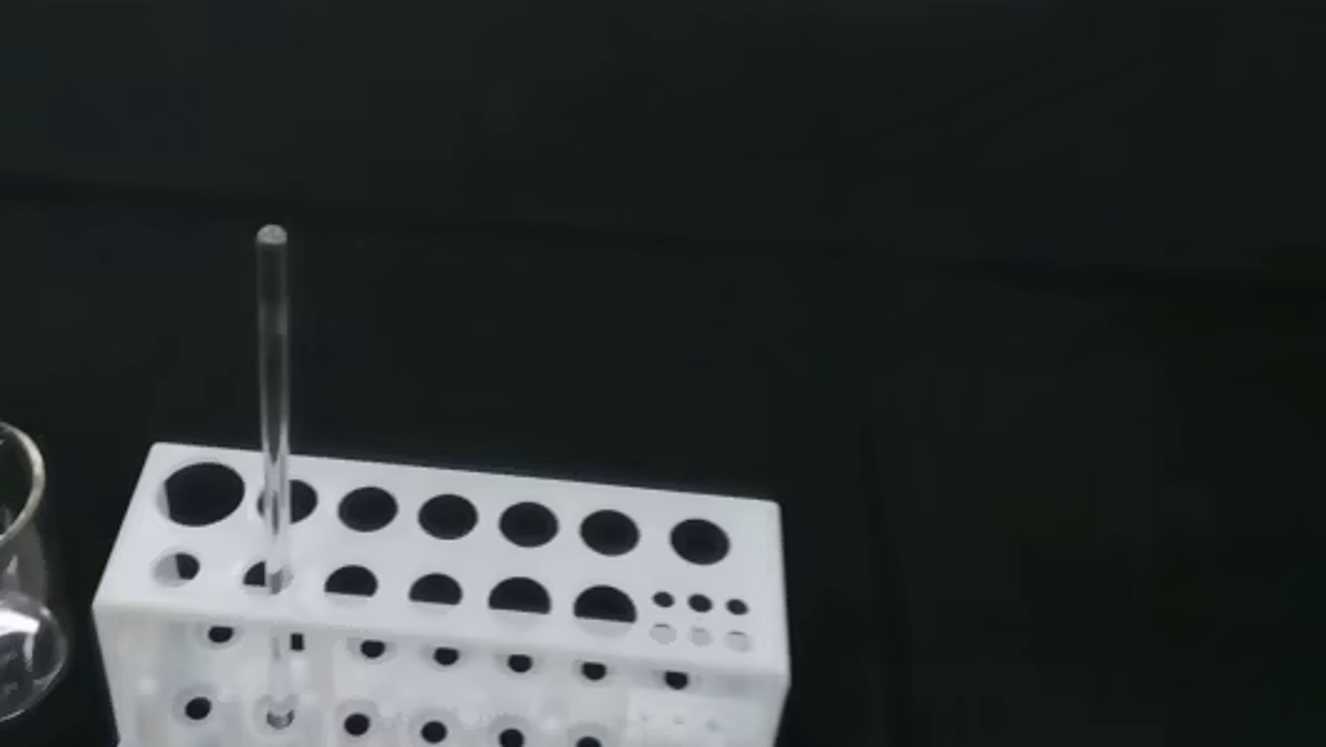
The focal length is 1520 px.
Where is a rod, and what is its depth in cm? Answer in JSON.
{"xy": [270, 400], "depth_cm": 45.0}
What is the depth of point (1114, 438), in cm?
69.9
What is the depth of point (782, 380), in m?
0.716
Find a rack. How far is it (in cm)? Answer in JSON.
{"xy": [453, 623], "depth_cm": 50.0}
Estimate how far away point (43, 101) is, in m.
0.858
